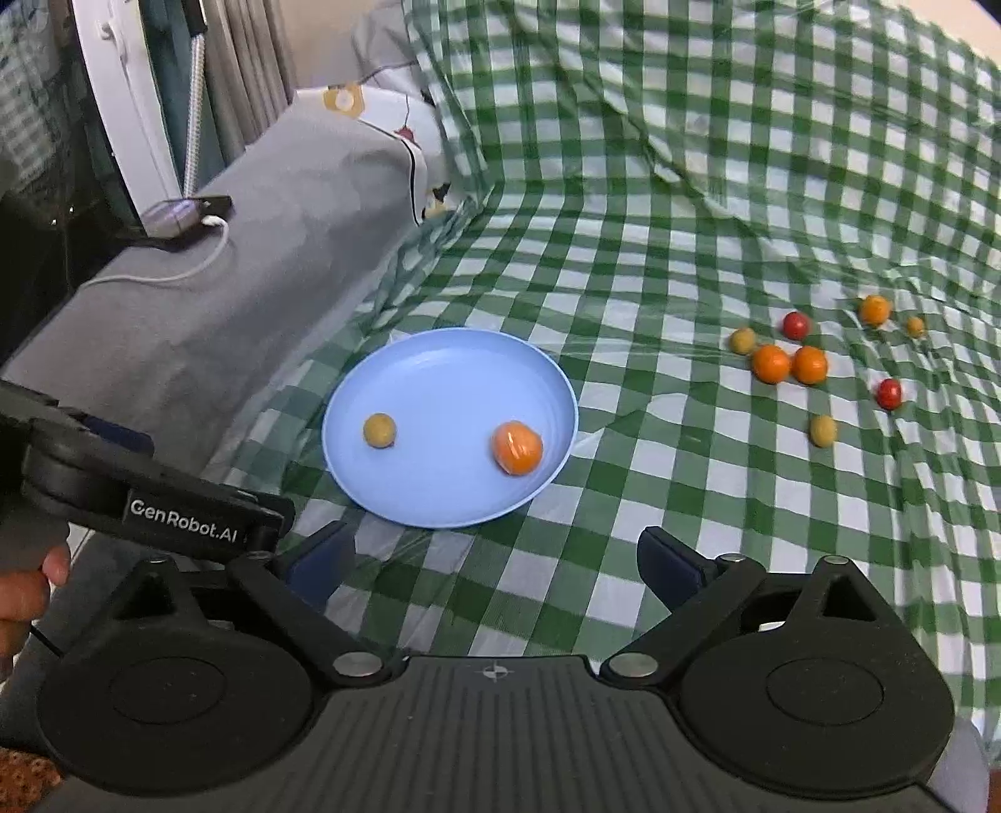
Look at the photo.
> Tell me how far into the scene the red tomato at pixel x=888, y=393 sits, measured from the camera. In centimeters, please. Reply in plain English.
In camera coordinates, the red tomato at pixel x=888, y=393 has a depth of 34.5 centimeters.
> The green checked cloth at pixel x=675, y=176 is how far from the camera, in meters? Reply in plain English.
Relative to the camera, the green checked cloth at pixel x=675, y=176 sits at a depth of 0.517 meters.
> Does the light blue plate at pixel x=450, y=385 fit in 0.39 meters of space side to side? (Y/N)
Y
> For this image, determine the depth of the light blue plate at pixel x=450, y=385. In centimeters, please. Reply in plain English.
The camera sees the light blue plate at pixel x=450, y=385 at a depth of 39.8 centimeters.
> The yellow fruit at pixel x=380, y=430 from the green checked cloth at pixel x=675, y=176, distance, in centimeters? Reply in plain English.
The actual distance between the yellow fruit at pixel x=380, y=430 and the green checked cloth at pixel x=675, y=176 is close to 48.3 centimeters.
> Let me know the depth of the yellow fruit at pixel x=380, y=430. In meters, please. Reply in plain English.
The camera sees the yellow fruit at pixel x=380, y=430 at a depth of 0.352 meters.
